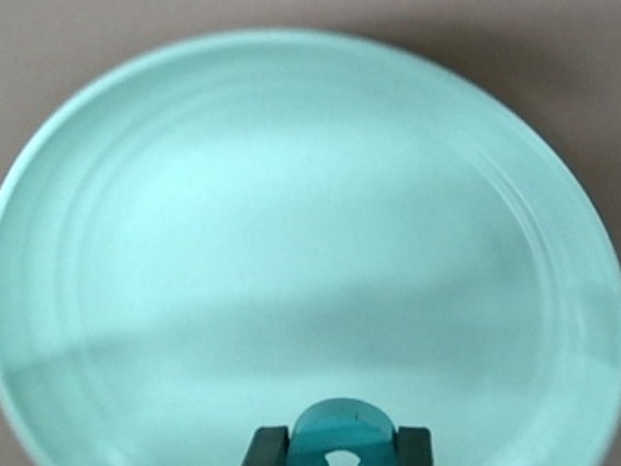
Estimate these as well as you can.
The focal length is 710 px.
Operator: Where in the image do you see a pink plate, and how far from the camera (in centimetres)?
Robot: I don't see any pink plate in this image.
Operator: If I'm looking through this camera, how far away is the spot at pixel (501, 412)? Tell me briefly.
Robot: Depth: 23.3 cm.
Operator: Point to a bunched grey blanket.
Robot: I can't answer that: there isn't a bunched grey blanket in the photo.
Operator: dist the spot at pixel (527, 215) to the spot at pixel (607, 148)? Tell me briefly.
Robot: ~3.2 cm
